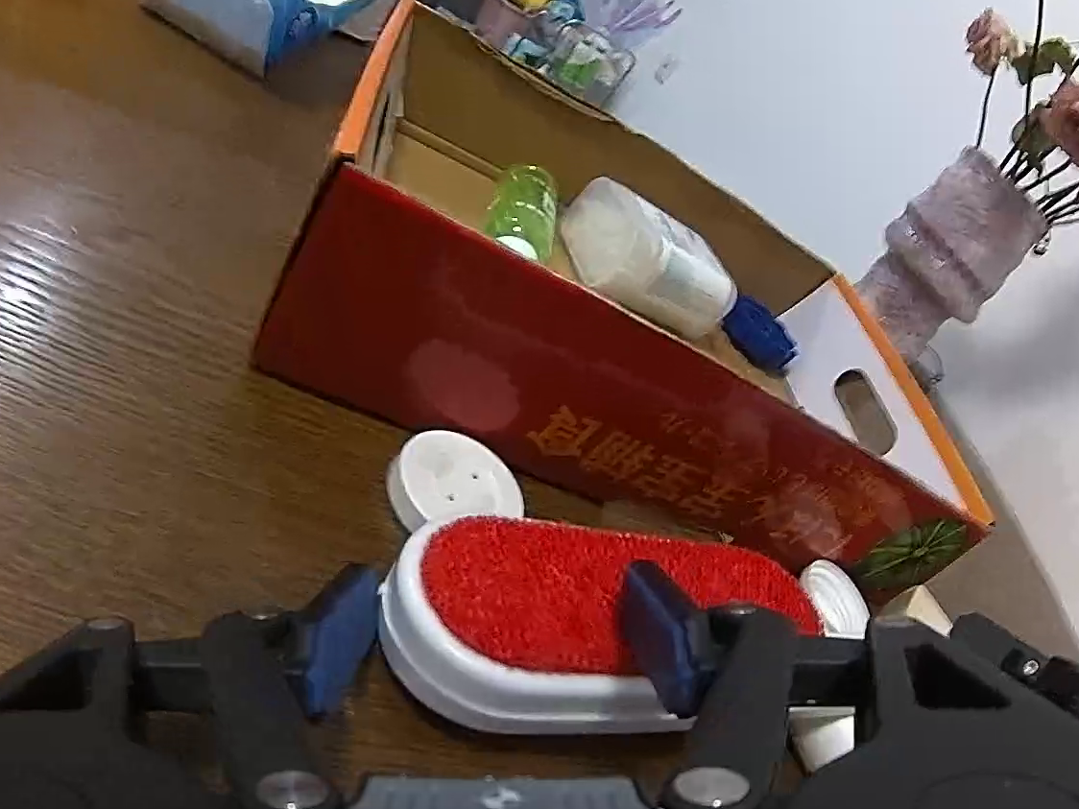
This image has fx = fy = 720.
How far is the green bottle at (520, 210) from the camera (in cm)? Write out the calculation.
True size ≈ 3.0 cm
Endpoints: (491, 202), (556, 220)
Size in the image = √((556 − 491)² + (220 − 202)²) = 67 px
Distance = focal length × true size ÷ size in the image = 720 × 3.0 ÷ 67 = 32.2 cm
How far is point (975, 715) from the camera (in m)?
0.062
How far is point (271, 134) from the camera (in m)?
0.298
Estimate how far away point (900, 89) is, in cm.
103.5
